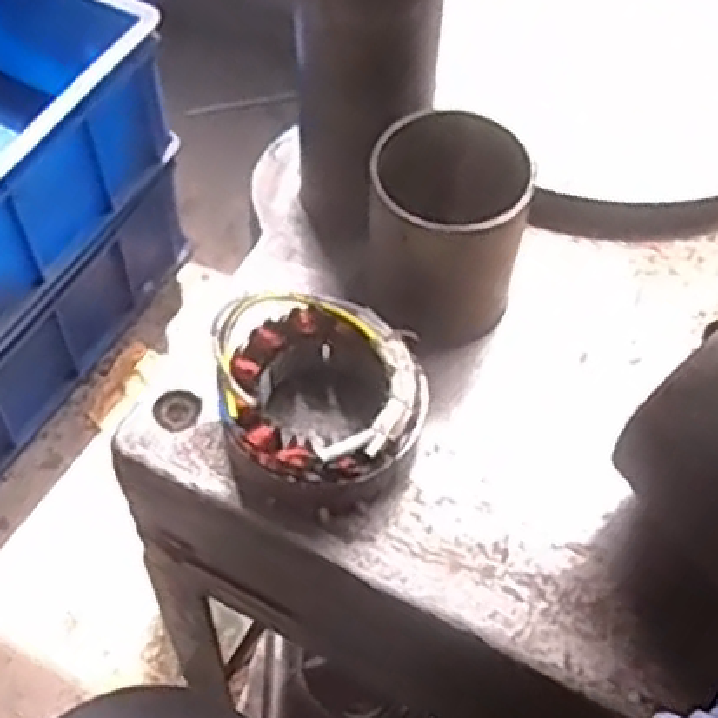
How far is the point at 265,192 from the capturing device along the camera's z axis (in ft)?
1.850

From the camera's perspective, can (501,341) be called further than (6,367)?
No

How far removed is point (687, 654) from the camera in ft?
1.380

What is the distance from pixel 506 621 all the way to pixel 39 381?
641 mm

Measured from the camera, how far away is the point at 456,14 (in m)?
0.613

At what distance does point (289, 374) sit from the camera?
496 millimetres

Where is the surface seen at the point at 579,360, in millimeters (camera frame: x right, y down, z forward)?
(104, 1, 510)

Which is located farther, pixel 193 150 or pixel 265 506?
pixel 193 150

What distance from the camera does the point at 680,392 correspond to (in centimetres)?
39.0

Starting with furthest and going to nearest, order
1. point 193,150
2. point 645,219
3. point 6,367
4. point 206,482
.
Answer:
1. point 193,150
2. point 6,367
3. point 645,219
4. point 206,482

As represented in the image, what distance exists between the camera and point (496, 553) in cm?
45.3

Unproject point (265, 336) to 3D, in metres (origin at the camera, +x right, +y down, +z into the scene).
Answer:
(-0.042, -0.010, 0.480)

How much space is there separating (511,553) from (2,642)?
58.7 cm

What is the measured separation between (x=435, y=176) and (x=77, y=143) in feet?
1.521

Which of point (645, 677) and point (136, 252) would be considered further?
point (136, 252)

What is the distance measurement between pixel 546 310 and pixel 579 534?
11.7 centimetres

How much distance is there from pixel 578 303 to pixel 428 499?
13.1 cm

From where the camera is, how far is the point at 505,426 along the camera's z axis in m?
0.494

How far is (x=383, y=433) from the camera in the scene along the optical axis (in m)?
0.442

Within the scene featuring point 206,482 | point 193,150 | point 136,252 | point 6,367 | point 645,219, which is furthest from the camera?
point 193,150

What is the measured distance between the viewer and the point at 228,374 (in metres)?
0.451

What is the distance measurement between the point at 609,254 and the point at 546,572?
176 mm

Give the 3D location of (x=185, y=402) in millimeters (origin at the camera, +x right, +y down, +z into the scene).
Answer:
(-81, 20, 496)
